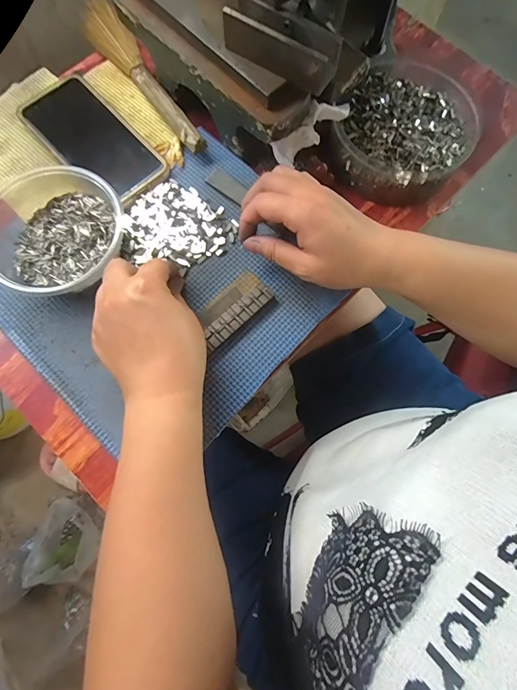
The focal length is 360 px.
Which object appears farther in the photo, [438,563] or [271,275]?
[271,275]

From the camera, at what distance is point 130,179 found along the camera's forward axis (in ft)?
1.14

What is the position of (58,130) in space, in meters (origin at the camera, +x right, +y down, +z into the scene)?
(-0.198, -0.212, 0.360)

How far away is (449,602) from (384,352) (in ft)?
1.05

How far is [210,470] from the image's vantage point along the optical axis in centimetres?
41.0

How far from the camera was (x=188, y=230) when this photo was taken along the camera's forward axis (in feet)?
1.11

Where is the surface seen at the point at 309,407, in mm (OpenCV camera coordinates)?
(75, 92, 534)

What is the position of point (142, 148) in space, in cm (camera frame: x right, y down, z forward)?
(-11.3, -19.2, 35.5)

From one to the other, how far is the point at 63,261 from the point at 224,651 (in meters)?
0.31

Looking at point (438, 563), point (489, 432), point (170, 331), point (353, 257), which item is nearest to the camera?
point (438, 563)

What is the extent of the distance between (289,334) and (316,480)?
0.14 m

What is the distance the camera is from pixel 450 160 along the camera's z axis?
34.0cm

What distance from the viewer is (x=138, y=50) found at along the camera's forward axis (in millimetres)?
385

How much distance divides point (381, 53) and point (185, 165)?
248 mm

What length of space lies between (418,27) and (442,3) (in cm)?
48.4

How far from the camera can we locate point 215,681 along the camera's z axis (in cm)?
21.3

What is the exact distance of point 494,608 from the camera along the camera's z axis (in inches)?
5.75

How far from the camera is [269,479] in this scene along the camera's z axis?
0.44 meters

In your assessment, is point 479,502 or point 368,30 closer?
point 479,502

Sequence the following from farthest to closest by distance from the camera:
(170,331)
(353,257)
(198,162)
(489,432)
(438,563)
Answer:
(198,162), (353,257), (170,331), (489,432), (438,563)

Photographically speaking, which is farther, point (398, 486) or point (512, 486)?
point (398, 486)

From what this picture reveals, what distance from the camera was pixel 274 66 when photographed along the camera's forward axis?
29.1 centimetres

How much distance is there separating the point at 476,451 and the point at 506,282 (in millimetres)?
157
